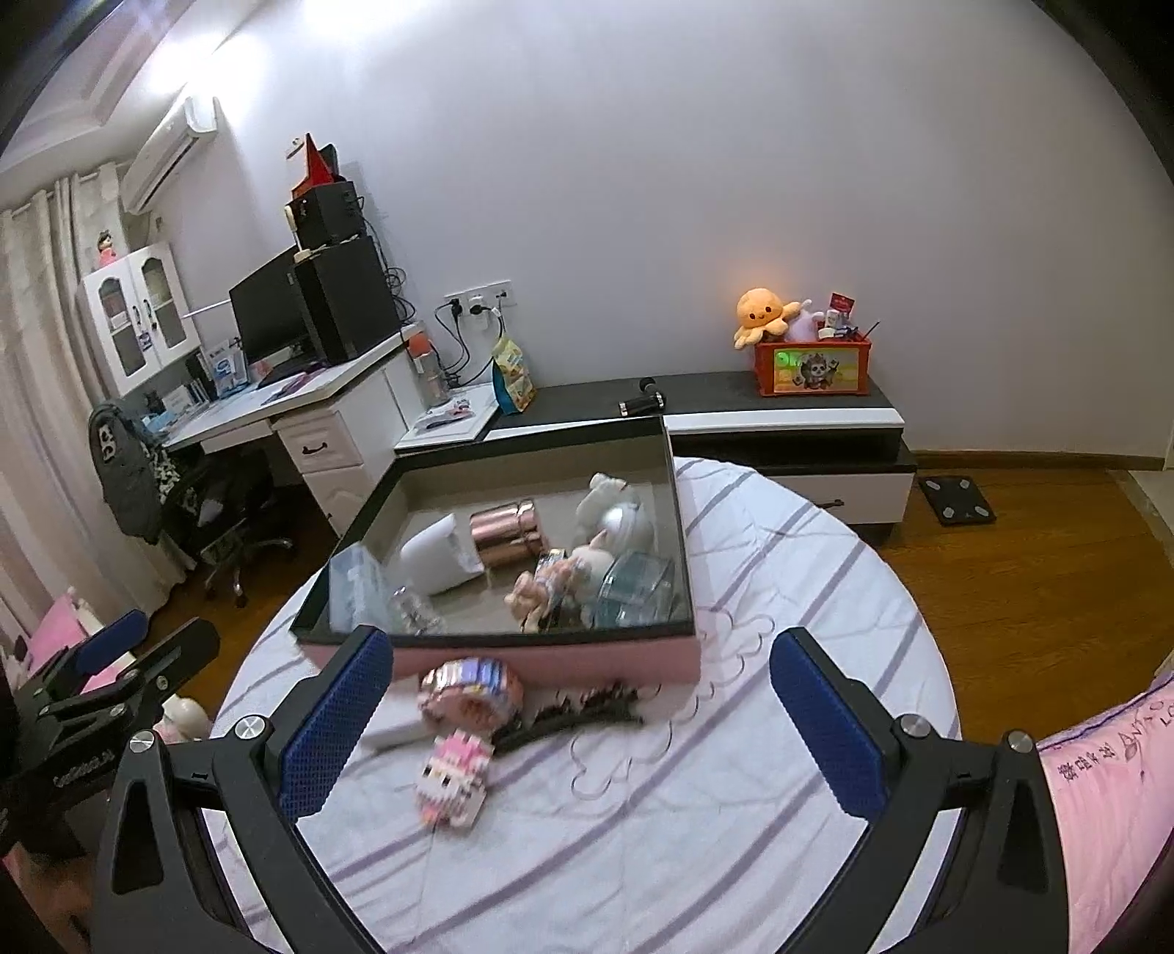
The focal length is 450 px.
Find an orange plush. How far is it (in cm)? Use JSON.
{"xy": [764, 312], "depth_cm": 105.3}
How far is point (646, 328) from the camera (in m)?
1.320
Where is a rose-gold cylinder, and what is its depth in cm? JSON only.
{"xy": [507, 534], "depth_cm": 34.0}
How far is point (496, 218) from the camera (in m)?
1.182
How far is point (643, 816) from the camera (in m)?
0.190
